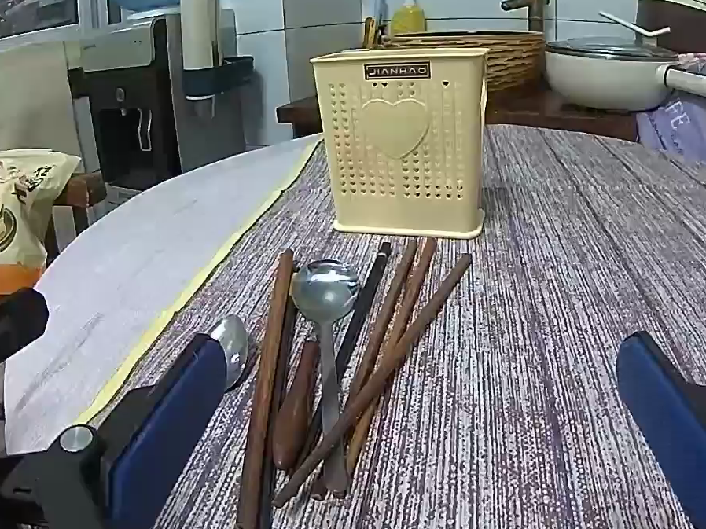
narrower than 8 cm, the cream perforated utensil holder? (yes/no)
No.
